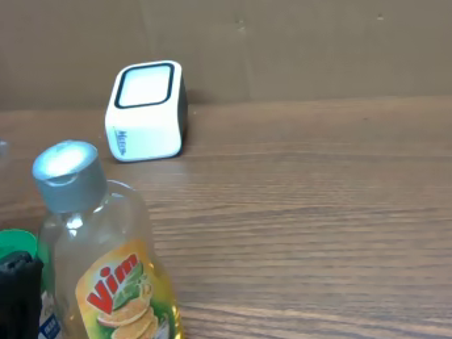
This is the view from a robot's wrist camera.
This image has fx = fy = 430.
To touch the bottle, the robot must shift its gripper 8.3 cm to the left, 9.5 cm down and 9.4 cm forward.
